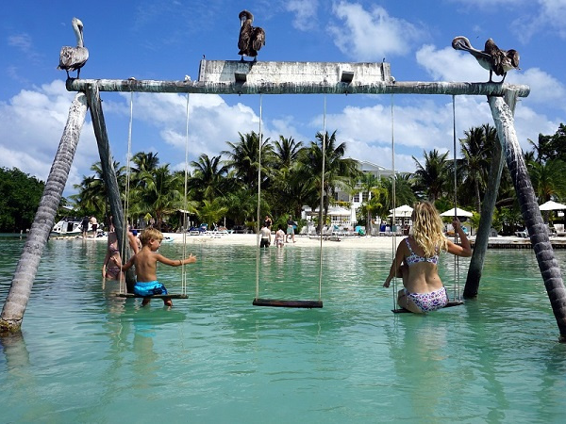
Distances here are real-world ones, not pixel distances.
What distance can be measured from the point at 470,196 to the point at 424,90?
57.4m

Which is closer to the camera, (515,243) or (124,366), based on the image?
(124,366)

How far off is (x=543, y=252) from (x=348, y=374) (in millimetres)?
3484

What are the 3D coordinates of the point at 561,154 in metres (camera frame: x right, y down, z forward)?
(32.58, -6.67, 61.13)

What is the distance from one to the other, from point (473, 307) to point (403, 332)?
9.63 feet

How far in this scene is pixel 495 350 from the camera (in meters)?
6.49

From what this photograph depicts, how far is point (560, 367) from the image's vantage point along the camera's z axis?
5670 mm

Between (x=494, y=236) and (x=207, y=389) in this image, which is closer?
(x=207, y=389)

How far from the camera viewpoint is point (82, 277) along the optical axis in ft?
50.3

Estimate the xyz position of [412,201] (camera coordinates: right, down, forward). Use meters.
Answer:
(17.95, -1.50, 72.65)

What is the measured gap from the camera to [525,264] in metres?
21.7

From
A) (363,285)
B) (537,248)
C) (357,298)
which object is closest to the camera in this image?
(537,248)

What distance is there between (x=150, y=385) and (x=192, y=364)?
0.83m

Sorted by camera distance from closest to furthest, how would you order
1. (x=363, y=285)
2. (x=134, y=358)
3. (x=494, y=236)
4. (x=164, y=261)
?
(x=134, y=358), (x=164, y=261), (x=363, y=285), (x=494, y=236)

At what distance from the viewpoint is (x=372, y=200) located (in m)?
59.0

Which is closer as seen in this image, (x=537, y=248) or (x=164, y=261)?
(x=537, y=248)

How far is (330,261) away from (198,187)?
42265 millimetres

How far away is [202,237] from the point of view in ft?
148

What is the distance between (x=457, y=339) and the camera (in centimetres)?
710

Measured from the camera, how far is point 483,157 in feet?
188

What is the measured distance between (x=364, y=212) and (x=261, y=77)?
54.0 meters

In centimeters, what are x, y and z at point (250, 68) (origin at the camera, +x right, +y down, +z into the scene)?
(-53, -234, 856)

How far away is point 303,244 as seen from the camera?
38547mm
